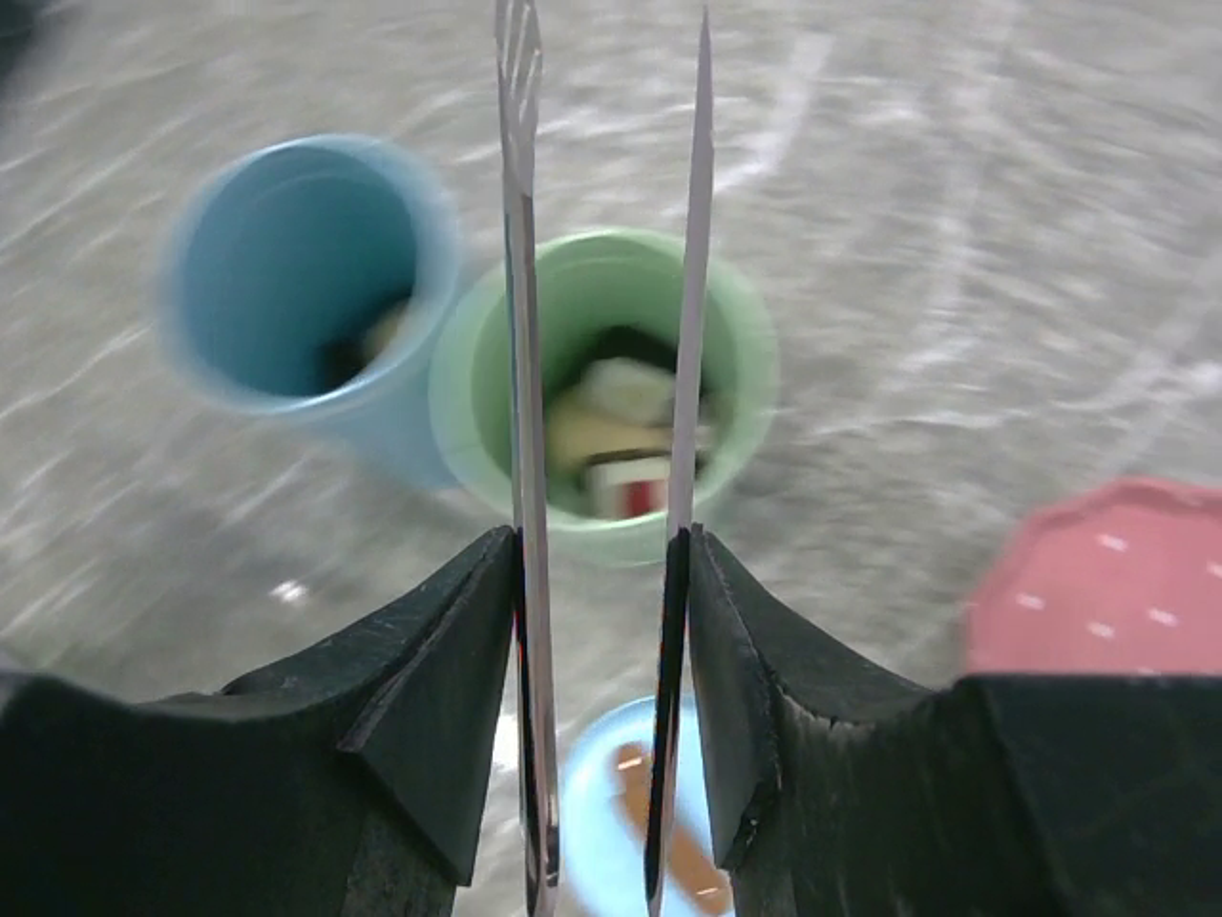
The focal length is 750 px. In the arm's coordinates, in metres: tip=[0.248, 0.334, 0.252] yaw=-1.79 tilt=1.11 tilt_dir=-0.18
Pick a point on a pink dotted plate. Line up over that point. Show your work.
Pink dotted plate: pixel (1104, 583)
Where the gripper would land: (661, 598)
Gap right in the image ≈ 0.217 m
Gap up in the image ≈ 0.006 m
Image right, in the arm's axes = (cos(yaw), sin(yaw)) = (cos(-1.79), sin(-1.79)) = (-0.217, -0.976)
Image up, in the arm's axes = (-sin(yaw), cos(yaw)) = (0.976, -0.217)
Move = gap right · image right + gap up · image up = 0.217 · (-0.217, -0.976) + 0.006 · (0.976, -0.217) = (-0.041, -0.213) m
New position = tip + move = (0.248, 0.334) + (-0.041, -0.213) = (0.207, 0.121) m
Distance to move = √((-0.041)² + (-0.213)²) = 0.217 m
Lined up to begin with (within 0.02 m)? 0.217 ≥ 0.02, so no
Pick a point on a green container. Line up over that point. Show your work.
Green container: pixel (604, 277)
Where the gripper would land: (661, 598)
Gap right in the image ≈ -0.015 m
Gap up in the image ≈ 0.117 m
Image right, in the arm's axes = (cos(yaw), sin(yaw)) = (cos(-1.79), sin(-1.79)) = (-0.217, -0.976)
Image up, in the arm's axes = (-sin(yaw), cos(yaw)) = (0.976, -0.217)
Move = gap right · image right + gap up · image up = -0.015 · (-0.217, -0.976) + 0.117 · (0.976, -0.217) = (0.117, -0.011) m
New position = tip + move = (0.248, 0.334) + (0.117, -0.011) = (0.365, 0.323) m
Distance to move = √(0.117² + (-0.011)²) = 0.118 m
Lined up to begin with (within 0.02 m)? 0.118 ≥ 0.02, so no
